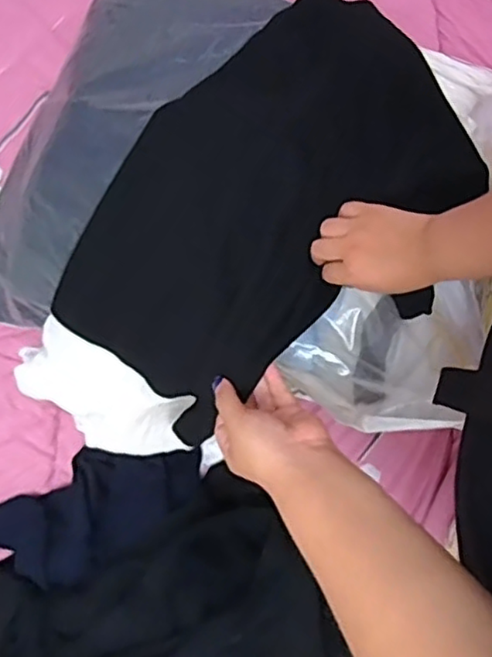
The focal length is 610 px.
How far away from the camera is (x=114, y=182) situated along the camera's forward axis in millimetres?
675

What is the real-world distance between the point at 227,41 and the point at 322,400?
421 millimetres

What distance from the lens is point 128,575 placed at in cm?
66.3

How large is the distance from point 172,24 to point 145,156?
7.07 inches

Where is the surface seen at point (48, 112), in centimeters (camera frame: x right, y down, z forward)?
(-22.5, -25.4, 71.8)

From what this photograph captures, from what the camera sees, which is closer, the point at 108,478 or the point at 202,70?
the point at 202,70

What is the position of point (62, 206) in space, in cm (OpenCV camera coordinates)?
(-19.3, -13.8, 69.0)

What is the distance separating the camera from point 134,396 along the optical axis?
2.174 feet

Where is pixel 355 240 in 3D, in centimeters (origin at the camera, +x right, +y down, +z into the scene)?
(9.4, -7.6, 50.9)

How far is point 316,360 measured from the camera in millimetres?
627

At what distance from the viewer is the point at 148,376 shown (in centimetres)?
65.0

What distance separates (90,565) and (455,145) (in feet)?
1.91

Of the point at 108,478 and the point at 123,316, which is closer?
the point at 123,316

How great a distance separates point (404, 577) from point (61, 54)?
2.410 ft

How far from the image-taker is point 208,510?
0.69 metres

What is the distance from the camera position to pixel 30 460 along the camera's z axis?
31.28 inches

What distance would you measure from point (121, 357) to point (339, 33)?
0.42 meters

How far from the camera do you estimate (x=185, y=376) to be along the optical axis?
0.63 metres

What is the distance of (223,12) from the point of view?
27.52 inches

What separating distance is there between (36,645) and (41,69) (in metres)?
0.64
